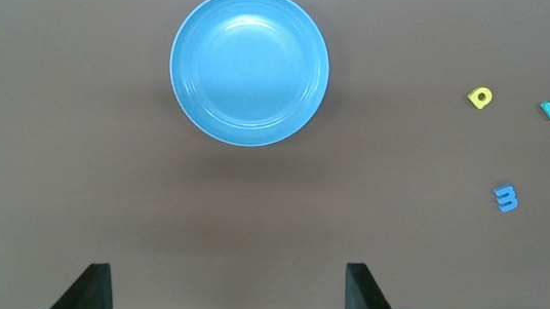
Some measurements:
In the wrist camera view, aligning the jaws with the blue plate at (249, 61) takes a move of 4 millimetres to the right and 109 millimetres up.
